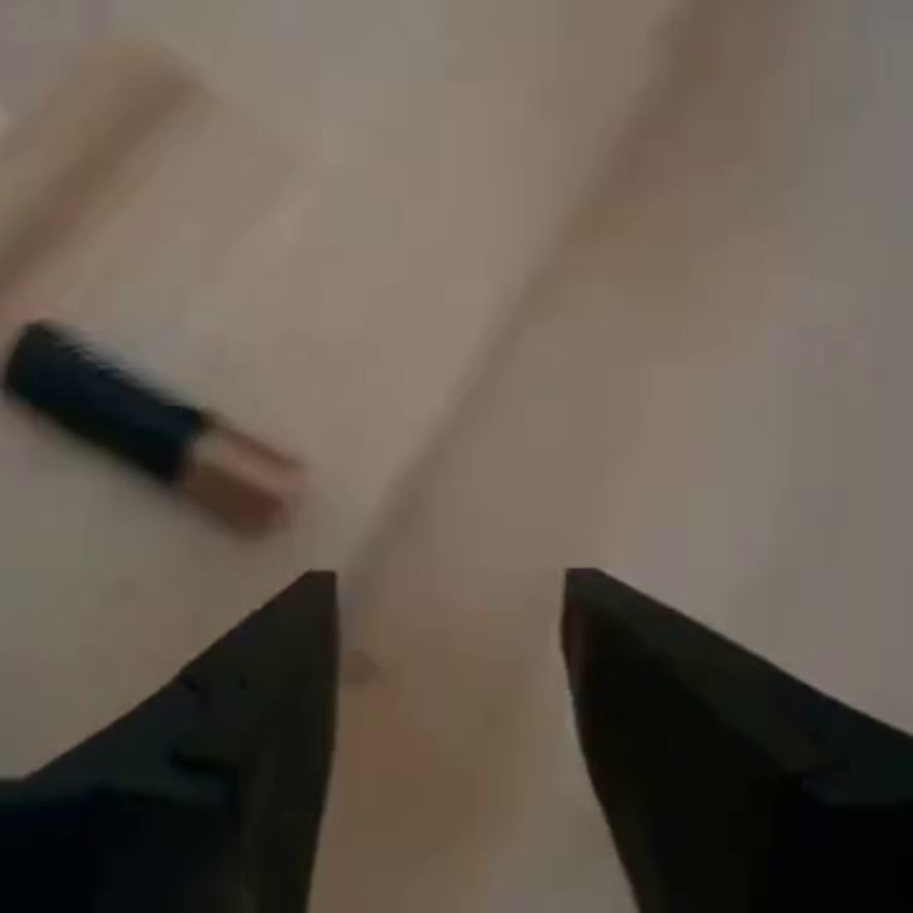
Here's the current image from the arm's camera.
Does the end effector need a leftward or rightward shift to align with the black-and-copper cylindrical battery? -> left
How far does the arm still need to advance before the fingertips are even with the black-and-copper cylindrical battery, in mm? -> 24 mm
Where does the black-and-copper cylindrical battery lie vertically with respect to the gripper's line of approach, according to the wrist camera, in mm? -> 20 mm up
